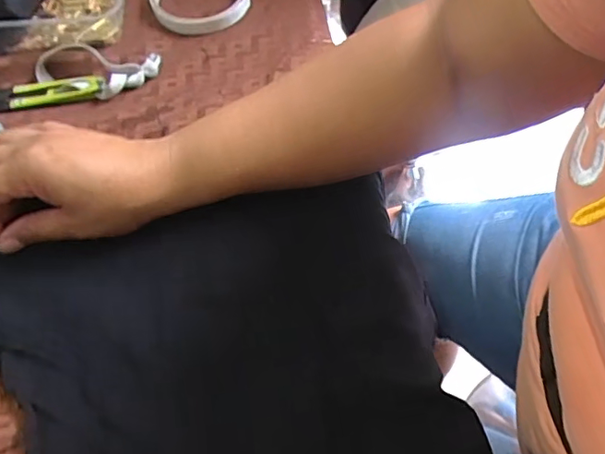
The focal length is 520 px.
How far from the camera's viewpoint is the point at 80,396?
29.9 centimetres

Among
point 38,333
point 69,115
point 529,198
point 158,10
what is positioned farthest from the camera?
point 529,198

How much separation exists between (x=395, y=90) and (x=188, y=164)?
0.429 feet

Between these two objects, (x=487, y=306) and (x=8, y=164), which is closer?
(x=8, y=164)

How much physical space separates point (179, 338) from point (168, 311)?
1.8cm

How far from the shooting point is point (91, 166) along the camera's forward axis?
1.054 feet

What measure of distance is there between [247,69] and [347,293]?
210 mm

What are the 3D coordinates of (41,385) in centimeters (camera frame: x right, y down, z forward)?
(-14.3, 8.8, 30.6)

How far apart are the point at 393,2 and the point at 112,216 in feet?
1.766

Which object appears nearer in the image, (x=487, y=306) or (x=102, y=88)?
(x=102, y=88)

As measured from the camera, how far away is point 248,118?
1.058ft

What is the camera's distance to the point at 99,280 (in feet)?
1.094

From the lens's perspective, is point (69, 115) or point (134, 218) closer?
point (134, 218)

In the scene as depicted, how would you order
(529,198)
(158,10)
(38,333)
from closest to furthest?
(38,333), (158,10), (529,198)

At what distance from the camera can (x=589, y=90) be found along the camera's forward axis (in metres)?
0.252

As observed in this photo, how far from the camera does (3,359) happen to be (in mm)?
317

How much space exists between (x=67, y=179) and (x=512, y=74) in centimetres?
25.6

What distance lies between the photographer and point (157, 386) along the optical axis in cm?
30.1

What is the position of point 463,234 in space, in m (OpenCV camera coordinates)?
(0.169, 0.008, 0.531)

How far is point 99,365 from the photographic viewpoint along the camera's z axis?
307 millimetres

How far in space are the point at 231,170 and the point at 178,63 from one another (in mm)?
157

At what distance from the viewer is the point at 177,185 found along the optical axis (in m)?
0.325

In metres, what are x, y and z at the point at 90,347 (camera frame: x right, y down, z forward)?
(-0.120, 0.069, 0.313)
